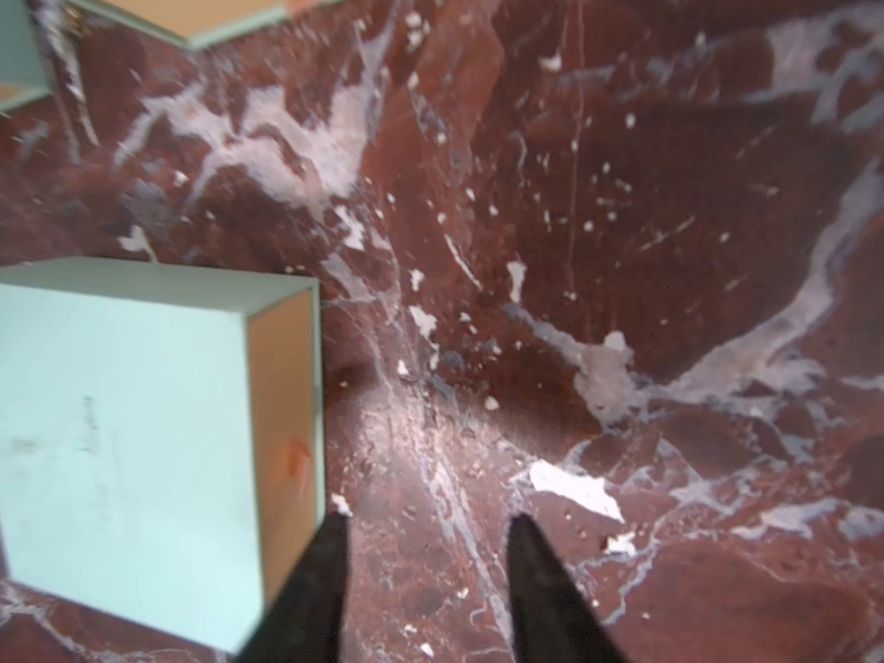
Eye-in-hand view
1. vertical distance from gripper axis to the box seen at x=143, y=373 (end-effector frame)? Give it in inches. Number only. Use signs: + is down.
-0.8
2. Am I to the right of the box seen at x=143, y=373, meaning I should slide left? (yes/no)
Yes.
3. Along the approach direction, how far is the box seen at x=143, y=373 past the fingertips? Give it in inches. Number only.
1.0
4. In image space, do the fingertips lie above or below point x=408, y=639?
Above.
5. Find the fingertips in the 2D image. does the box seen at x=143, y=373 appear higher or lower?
Higher.
